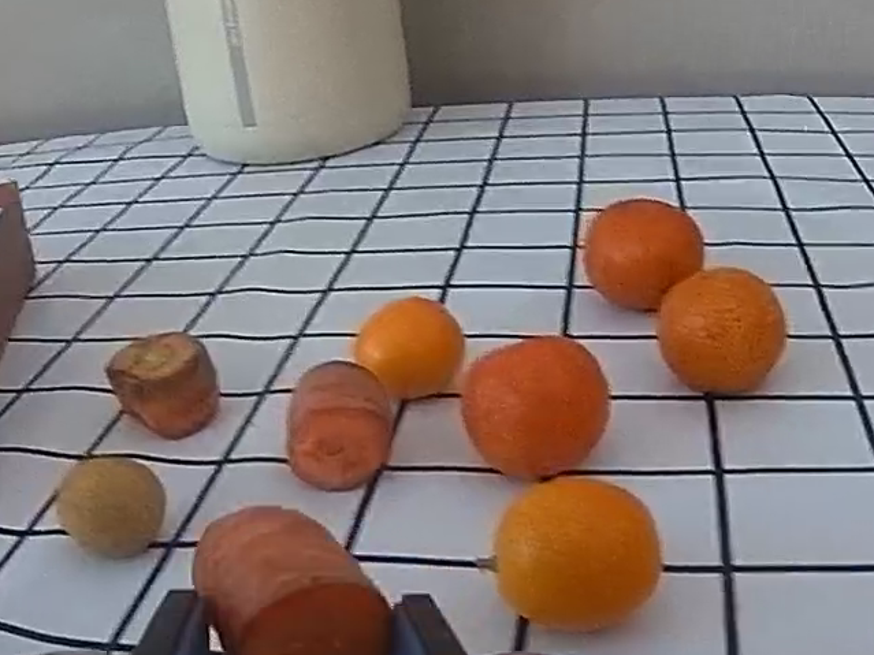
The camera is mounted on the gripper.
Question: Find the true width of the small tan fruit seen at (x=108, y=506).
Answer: It measures about 1.1 in.

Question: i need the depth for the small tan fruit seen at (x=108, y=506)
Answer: It's about 10.0 in away.

